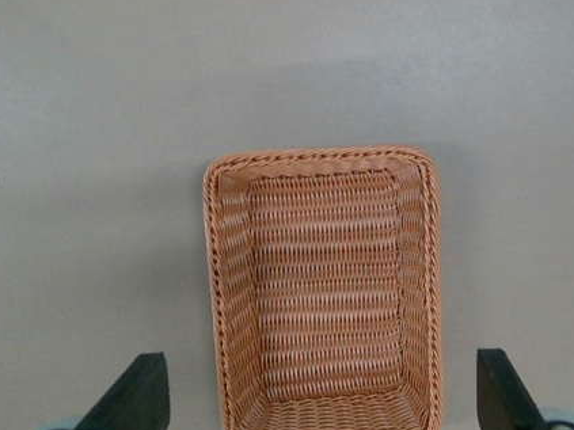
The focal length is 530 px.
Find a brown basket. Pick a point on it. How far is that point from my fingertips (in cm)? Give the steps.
Where the fingertips would meet: pixel (322, 360), depth: about 16.4 cm
Brown basket: pixel (322, 235), depth: about 61.3 cm
Forward = object depth - fingertip depth = 61.3 - 16.4 = 44.9 cm
Right of the fingertips: about -3.0 cm
Down from the fingertips: about 1.8 cm
Straight-line distance = sqrt(forward^2 + right^2 + down^2) = sqrt(44.9^2 + (-3.0)^2 + 1.8^2) = 45.0 cm
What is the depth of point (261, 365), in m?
0.63
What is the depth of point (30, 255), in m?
0.61
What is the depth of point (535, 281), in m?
0.62
